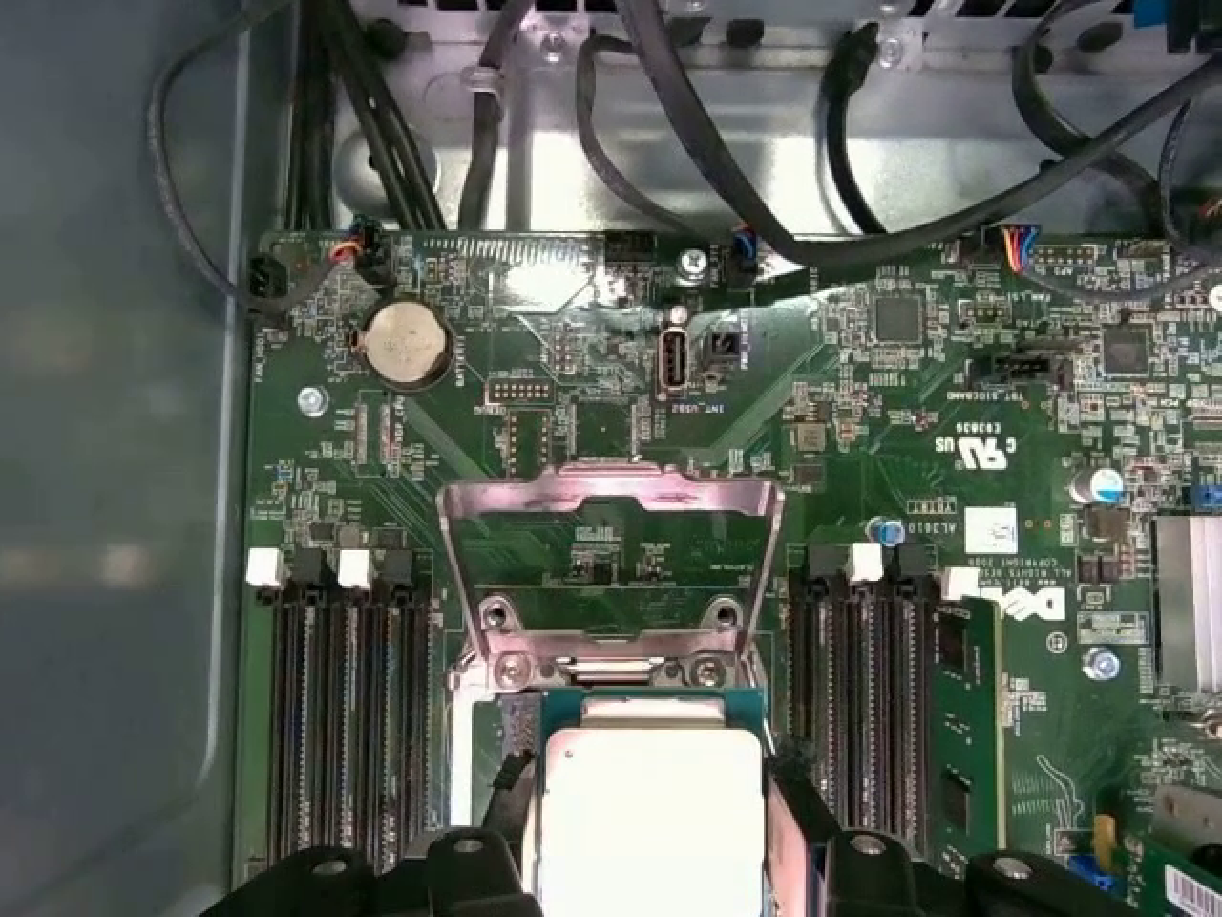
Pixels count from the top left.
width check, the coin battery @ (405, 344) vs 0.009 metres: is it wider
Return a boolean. True
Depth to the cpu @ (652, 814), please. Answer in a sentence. The camera is 0.15 metres from the cpu @ (652, 814).
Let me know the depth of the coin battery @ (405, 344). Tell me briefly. Roughly 0.18 metres.
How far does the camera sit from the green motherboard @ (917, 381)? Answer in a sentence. It's 0.19 metres away.
